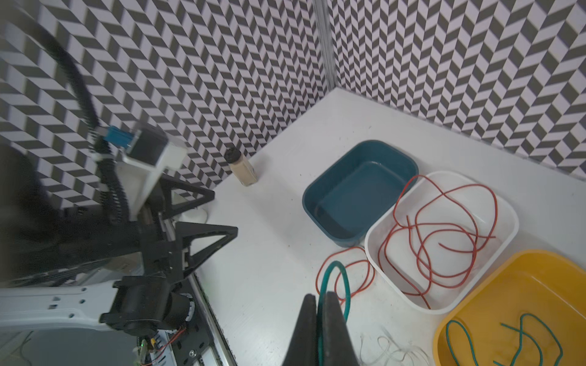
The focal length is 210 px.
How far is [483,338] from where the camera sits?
314 millimetres

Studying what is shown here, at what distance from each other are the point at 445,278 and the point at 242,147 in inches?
25.20

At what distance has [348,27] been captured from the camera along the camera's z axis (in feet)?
2.077

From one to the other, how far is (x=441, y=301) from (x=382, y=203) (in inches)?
8.36

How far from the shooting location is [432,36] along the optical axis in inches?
18.80

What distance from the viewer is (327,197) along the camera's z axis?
53.6cm

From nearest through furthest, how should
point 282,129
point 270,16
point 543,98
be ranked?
point 543,98 → point 270,16 → point 282,129

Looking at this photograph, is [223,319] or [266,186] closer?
[223,319]

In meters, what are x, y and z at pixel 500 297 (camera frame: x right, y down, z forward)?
(0.311, 0.167, 0.337)

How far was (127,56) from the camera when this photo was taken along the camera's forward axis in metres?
0.429

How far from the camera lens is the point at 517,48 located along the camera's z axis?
1.252ft

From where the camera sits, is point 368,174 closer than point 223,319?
No

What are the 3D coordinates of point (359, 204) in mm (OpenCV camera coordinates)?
(124, 37, 512)

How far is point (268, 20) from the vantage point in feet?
1.871

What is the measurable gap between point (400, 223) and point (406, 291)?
12.7 centimetres

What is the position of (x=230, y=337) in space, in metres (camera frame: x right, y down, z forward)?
(-0.159, 0.275, 0.403)

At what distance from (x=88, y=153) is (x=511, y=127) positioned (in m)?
0.955

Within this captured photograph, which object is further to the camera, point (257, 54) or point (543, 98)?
point (257, 54)

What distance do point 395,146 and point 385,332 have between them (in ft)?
1.417

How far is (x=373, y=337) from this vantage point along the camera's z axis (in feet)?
1.152

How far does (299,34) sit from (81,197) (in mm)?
718

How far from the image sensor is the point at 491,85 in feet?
1.455

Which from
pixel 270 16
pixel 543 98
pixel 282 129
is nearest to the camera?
pixel 543 98
